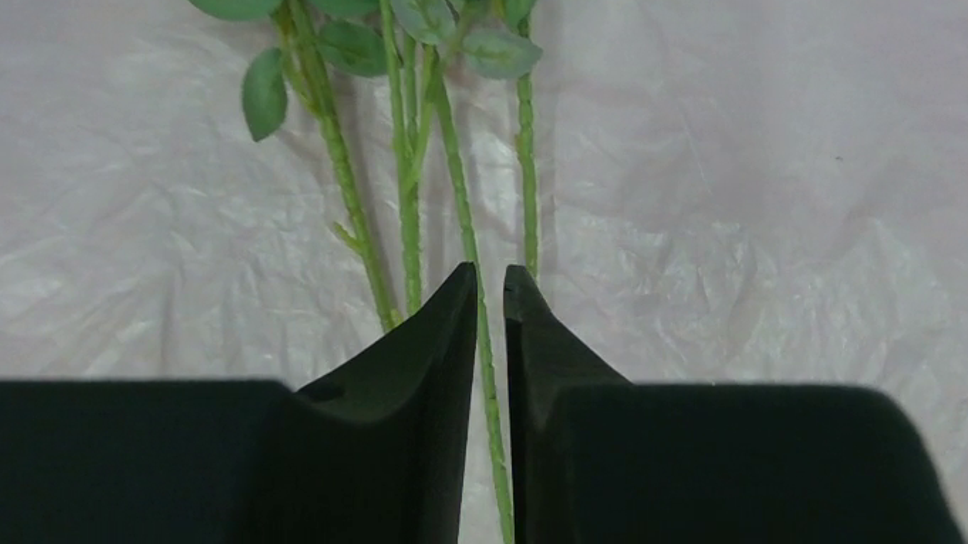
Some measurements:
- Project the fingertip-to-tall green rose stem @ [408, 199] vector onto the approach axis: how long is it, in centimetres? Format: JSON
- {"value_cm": 6}
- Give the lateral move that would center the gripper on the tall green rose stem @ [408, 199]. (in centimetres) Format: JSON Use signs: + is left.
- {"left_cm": 3}
